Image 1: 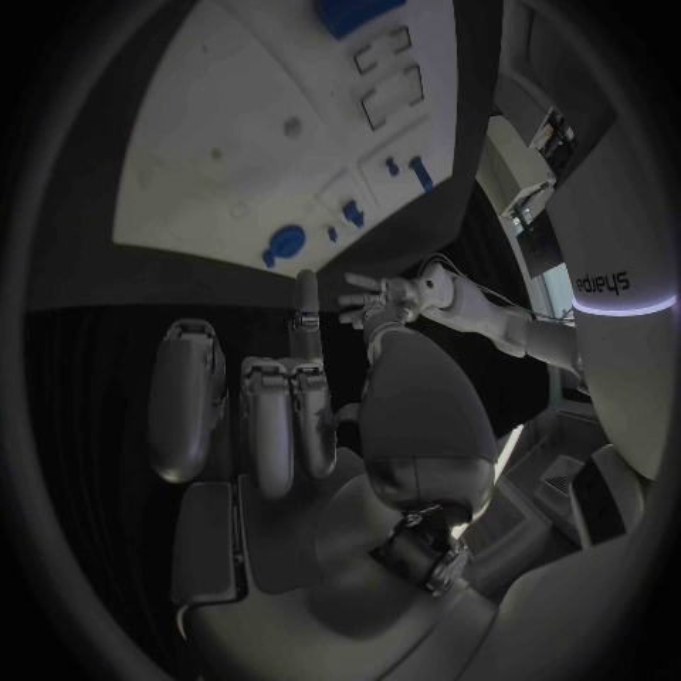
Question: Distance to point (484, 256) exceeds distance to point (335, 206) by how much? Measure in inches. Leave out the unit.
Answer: 31.3

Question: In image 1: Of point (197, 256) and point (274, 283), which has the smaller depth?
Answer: point (197, 256)

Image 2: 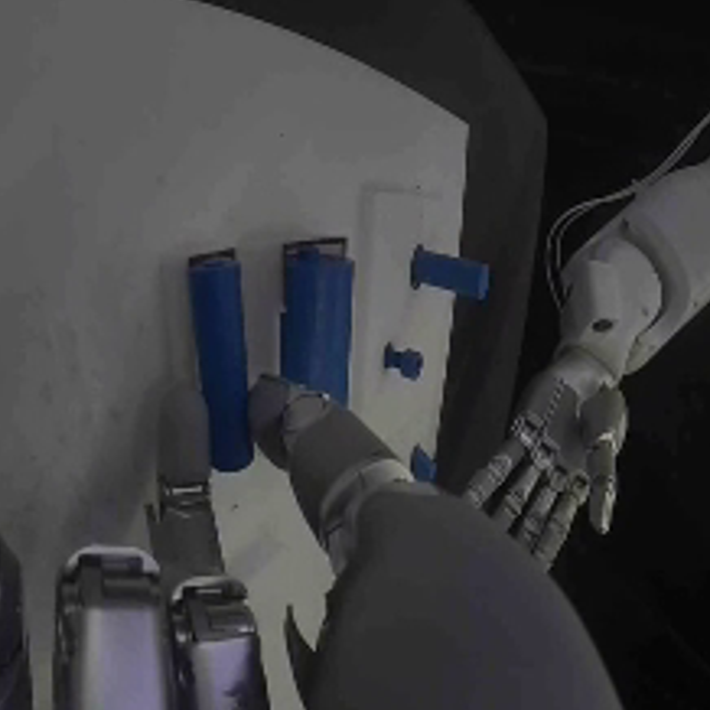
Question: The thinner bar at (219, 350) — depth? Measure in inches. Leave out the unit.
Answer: 5.1

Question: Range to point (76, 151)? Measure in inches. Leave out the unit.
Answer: 4.0

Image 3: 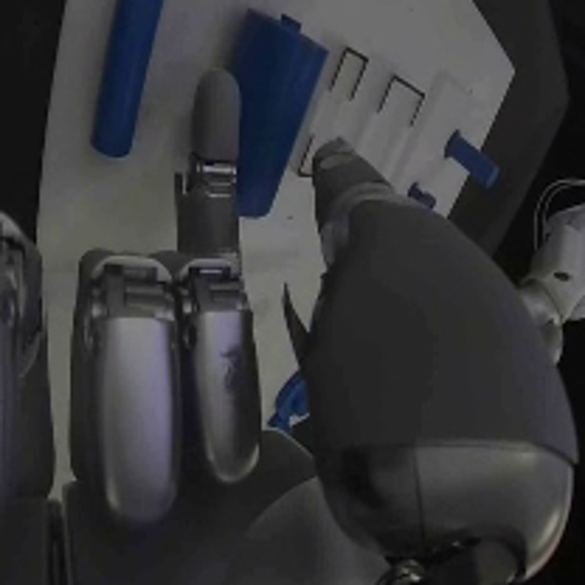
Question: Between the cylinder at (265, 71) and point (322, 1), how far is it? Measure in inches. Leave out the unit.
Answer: 2.2

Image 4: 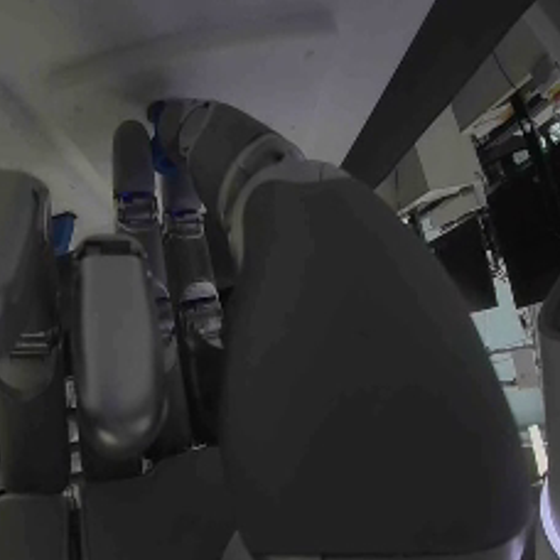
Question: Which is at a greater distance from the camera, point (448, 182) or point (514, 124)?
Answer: point (448, 182)

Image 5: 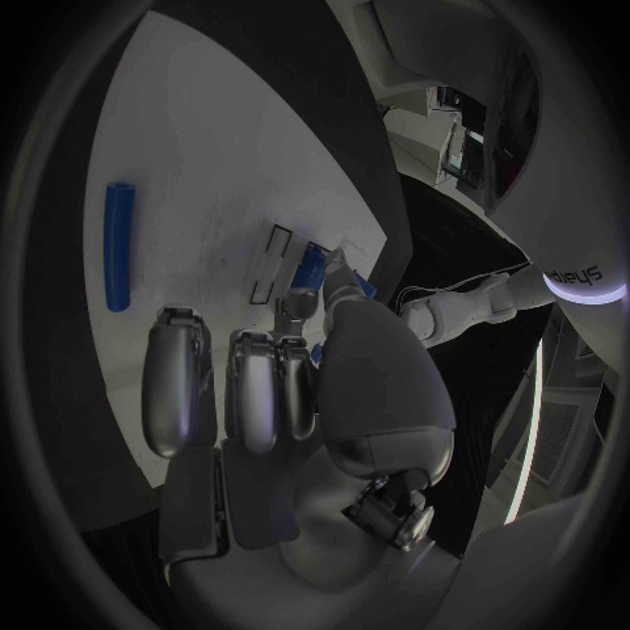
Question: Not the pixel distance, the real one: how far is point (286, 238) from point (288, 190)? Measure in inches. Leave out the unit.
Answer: 1.2

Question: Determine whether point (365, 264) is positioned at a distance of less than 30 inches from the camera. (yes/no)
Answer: Yes.

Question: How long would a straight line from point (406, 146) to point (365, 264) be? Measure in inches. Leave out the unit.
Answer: 53.4

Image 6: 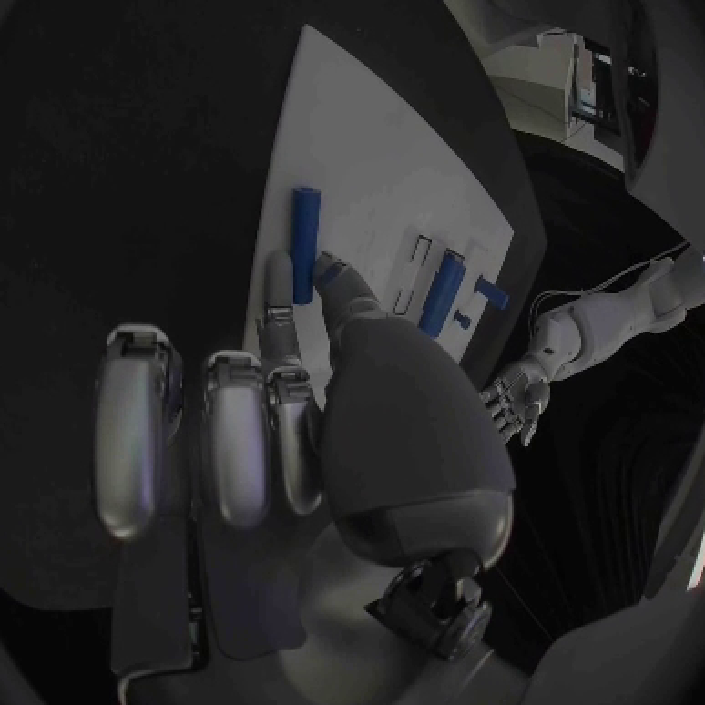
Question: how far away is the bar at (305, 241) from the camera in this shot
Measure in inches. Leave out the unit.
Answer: 4.7

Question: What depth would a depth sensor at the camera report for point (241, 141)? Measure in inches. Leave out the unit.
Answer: 3.4

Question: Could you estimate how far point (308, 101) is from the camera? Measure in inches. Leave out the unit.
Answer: 3.7

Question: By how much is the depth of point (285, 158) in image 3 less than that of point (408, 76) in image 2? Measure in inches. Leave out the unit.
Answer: 4.6

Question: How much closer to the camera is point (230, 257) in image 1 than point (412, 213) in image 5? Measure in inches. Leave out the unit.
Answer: 35.9

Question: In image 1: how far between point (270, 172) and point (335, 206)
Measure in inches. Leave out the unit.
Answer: 4.9

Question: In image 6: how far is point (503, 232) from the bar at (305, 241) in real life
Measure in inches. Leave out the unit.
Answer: 13.2

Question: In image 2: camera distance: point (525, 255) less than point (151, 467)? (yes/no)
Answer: No.

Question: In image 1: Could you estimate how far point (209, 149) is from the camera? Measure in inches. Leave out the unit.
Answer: 4.4

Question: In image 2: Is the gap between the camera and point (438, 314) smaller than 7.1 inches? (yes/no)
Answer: No.

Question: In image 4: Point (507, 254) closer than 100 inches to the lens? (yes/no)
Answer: Yes.

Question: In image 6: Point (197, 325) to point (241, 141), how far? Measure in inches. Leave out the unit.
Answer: 3.1

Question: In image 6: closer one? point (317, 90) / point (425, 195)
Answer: point (317, 90)

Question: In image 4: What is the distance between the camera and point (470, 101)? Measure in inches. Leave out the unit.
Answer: 36.5

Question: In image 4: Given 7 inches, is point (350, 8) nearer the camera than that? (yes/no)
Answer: Yes.

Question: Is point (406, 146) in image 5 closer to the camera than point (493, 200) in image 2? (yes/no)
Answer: No.

